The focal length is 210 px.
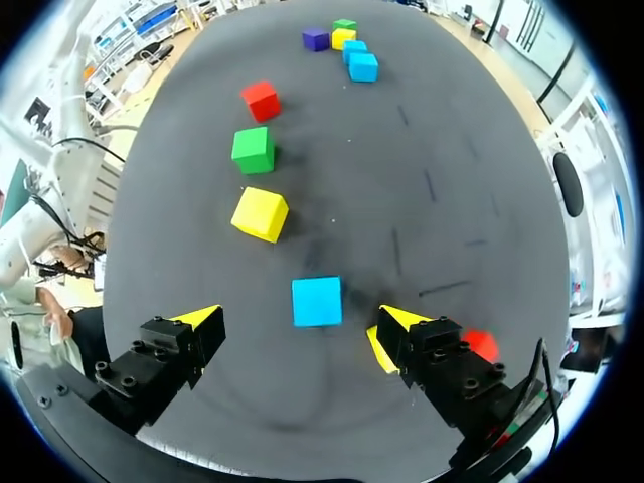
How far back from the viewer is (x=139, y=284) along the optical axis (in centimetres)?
17.0

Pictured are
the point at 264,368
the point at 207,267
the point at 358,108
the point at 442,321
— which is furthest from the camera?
the point at 358,108

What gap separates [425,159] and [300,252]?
0.148m

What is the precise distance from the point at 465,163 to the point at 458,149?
1.8 cm

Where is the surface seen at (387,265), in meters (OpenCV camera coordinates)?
(0.062, 0.024, 0.157)

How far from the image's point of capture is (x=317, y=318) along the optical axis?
123 mm

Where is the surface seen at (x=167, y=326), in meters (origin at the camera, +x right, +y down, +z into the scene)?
(-0.054, 0.035, 0.063)

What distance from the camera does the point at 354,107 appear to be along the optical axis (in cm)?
19.6

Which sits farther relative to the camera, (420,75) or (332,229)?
(420,75)

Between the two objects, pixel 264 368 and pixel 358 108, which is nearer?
pixel 264 368

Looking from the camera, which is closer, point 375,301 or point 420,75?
point 375,301

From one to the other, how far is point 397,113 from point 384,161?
2.89 inches

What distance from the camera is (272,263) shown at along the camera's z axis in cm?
16.5

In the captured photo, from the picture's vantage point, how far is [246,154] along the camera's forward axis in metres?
0.157

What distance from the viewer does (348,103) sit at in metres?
0.198

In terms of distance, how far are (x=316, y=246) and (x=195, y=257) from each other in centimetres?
10.8

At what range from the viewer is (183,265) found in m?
0.170

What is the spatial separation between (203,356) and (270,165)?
153 mm

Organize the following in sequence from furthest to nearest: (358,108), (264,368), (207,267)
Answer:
(358,108), (207,267), (264,368)

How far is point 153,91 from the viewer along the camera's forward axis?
10.17 inches

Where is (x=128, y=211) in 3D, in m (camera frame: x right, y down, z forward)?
(-0.223, -0.028, 0.193)

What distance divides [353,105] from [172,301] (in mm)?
271

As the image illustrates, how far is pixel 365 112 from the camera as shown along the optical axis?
193mm
